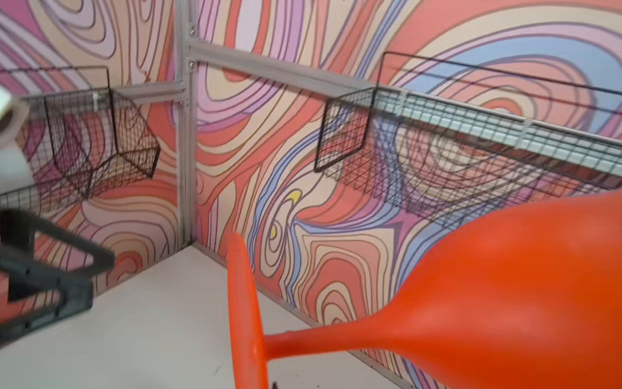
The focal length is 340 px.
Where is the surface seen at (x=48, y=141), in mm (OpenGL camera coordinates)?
(-454, 87, -525)

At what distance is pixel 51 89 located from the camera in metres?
0.52

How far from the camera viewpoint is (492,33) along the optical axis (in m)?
0.49

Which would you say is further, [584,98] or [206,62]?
[206,62]

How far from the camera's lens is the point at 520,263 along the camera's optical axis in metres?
0.11

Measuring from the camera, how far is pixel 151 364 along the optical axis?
0.54 metres

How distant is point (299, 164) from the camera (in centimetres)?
68.1

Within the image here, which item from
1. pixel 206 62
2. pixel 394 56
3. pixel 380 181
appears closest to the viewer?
pixel 394 56

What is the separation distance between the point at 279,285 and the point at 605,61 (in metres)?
0.63

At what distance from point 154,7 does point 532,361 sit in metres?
0.76

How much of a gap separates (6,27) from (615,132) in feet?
2.65

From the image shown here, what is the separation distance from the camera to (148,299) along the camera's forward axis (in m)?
0.67

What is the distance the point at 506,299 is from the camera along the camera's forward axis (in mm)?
112

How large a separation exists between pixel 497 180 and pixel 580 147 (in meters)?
0.11

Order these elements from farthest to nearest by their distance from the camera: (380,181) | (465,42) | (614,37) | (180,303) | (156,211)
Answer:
1. (156,211)
2. (180,303)
3. (380,181)
4. (465,42)
5. (614,37)

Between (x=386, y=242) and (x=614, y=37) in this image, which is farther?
(x=386, y=242)

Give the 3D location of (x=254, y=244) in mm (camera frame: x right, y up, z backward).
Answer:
(-142, -116, -794)

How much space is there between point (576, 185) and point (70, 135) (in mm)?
770

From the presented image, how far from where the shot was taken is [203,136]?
0.79 m

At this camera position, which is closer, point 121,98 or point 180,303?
point 121,98

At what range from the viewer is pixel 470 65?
50.4cm

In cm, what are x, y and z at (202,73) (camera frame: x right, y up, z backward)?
(-24.5, 24.9, -73.5)

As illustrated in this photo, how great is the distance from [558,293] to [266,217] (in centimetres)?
67.3
